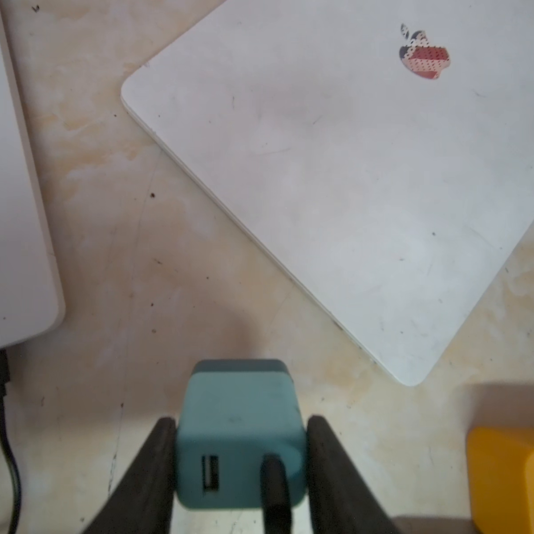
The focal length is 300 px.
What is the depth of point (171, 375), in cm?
14.9
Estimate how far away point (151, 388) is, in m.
0.15
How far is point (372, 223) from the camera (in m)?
0.16
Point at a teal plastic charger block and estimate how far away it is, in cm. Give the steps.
Pixel: (241, 421)
Endpoints: (176, 434), (305, 433)
Apparent span = sqrt((305 - 176)**2 + (434 - 433)**2) = 129 px
Physical span ~ 3.7 cm
Depth = focal length * physical span / apparent span = 300 * 3.7 / 129 = 8.6 cm
